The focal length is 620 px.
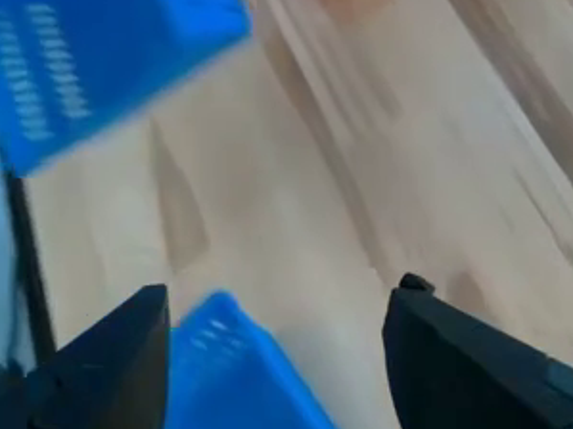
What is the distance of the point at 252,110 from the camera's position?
1.257 feet

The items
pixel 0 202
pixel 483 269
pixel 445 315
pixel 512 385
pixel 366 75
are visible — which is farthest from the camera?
pixel 0 202

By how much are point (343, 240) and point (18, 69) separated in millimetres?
183

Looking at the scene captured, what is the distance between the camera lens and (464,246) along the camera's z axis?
30.8 cm

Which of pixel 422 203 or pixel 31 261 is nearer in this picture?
pixel 422 203

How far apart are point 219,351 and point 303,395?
0.052 metres

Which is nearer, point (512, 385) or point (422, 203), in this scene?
point (512, 385)

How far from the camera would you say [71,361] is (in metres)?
0.072

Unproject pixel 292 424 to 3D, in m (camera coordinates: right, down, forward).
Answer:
(0.002, 0.106, 0.319)

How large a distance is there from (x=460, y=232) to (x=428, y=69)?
0.298 ft

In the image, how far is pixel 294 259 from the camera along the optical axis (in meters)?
0.346

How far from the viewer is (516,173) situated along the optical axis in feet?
1.004

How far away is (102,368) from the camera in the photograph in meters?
0.070

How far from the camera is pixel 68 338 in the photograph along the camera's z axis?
406 mm

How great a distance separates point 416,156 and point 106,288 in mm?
214

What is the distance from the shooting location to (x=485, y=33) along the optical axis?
330 millimetres

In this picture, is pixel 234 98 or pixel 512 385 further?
pixel 234 98

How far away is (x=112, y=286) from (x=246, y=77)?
0.161 m

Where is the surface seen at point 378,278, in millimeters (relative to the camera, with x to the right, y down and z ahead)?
(46, 32, 323)

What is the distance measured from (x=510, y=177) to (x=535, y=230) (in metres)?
0.028

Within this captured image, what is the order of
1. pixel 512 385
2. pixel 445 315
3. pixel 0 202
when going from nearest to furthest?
pixel 512 385 < pixel 445 315 < pixel 0 202

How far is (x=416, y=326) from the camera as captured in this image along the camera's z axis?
9.3 cm

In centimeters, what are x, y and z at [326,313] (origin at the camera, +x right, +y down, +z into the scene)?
(2.0, 5.1, 33.0)
